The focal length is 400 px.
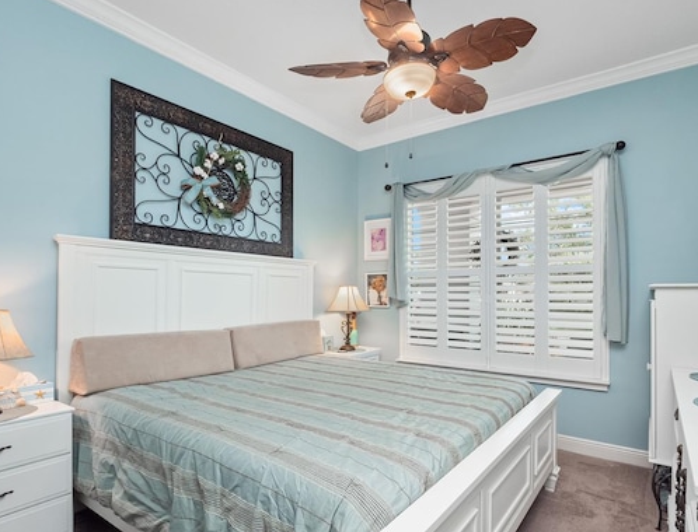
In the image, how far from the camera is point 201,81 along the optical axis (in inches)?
125

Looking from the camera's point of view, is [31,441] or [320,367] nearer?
[31,441]

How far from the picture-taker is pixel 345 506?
3.40ft

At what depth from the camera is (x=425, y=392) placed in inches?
80.0

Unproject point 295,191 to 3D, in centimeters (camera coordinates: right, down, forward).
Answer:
(-48, -69, 383)

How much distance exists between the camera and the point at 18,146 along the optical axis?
7.62 ft

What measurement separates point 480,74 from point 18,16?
2.87 m

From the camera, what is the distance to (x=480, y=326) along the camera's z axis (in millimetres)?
3524

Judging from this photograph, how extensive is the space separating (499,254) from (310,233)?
180cm

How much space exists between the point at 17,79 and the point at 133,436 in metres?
1.99

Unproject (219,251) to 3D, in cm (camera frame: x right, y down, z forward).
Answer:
(-96, -10, 313)

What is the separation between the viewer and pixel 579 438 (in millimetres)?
2930

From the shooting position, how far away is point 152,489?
5.37 feet

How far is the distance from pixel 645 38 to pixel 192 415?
353 centimetres

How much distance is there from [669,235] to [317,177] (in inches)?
119

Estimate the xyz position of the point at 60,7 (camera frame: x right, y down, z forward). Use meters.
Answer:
(-1.62, -1.46, 2.52)

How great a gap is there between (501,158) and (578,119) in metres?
0.66

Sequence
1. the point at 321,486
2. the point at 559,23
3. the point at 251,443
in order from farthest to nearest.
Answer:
1. the point at 559,23
2. the point at 251,443
3. the point at 321,486

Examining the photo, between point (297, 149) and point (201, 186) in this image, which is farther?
point (297, 149)

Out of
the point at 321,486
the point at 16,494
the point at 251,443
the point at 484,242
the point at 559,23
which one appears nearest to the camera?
the point at 321,486

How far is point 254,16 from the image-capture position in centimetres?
264

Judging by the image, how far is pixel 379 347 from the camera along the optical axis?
4.20m

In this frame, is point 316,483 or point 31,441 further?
point 31,441
